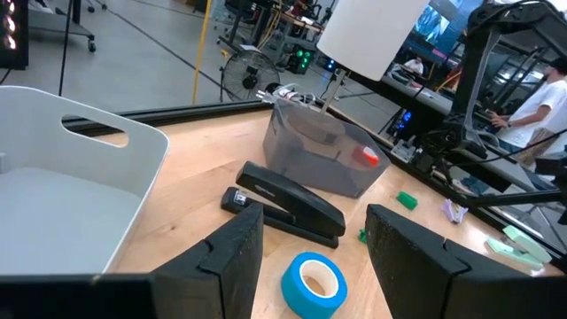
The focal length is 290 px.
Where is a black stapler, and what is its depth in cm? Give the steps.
Pixel: (312, 220)
Endpoints: (277, 228), (297, 183)
Span in the image = sqrt((297 - 277)^2 + (228 - 183)^2) = 49 px
True span ≈ 5.9 cm
Depth = focal length * true span / span in the image = 290 * 5.9 / 49 = 34.9 cm
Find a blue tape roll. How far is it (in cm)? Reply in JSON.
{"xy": [315, 306], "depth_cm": 25.6}
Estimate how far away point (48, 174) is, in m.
0.277
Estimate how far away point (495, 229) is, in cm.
65.9
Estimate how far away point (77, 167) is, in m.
0.283
